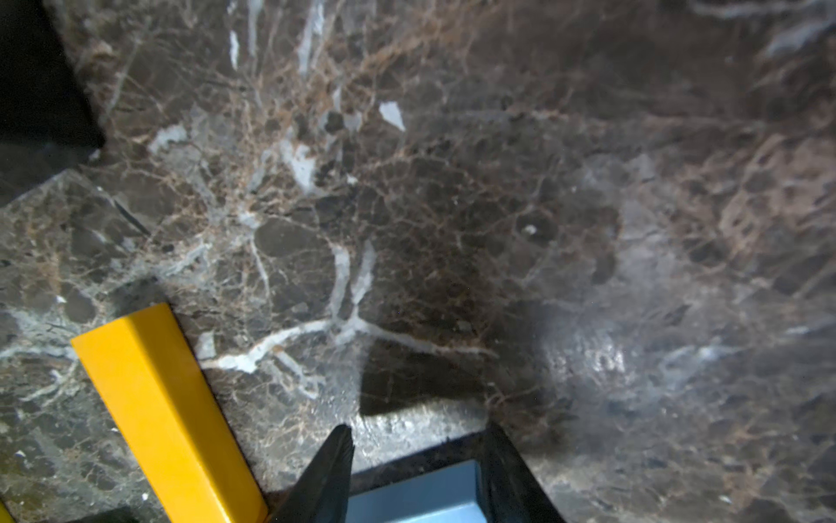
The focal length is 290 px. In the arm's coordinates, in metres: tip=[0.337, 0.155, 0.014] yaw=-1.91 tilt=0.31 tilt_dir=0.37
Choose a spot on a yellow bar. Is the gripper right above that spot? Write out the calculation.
Yellow bar: pixel (140, 364)
Where the gripper would land: (418, 424)
Error right in the picture: about -0.090 m
Error up in the picture: about 0.019 m
Picture right, in the arm's axes = (cos(yaw), sin(yaw)) = (cos(-1.91), sin(-1.91)) = (-0.333, -0.943)
Picture up, in the arm's axes = (-sin(yaw), cos(yaw)) = (0.943, -0.333)
Move = error right * picture right + error up * picture up = -0.090 * (-0.333, -0.943) + 0.019 * (0.943, -0.333) = (0.048, 0.079) m
Goal = tip + move = (0.337, 0.155) + (0.048, 0.079) = (0.385, 0.234) m
Length of the move = sqrt(0.048^2 + 0.079^2) = 0.092 m
Lined up (within 0.02 m)? 0.092 >= 0.02, so no
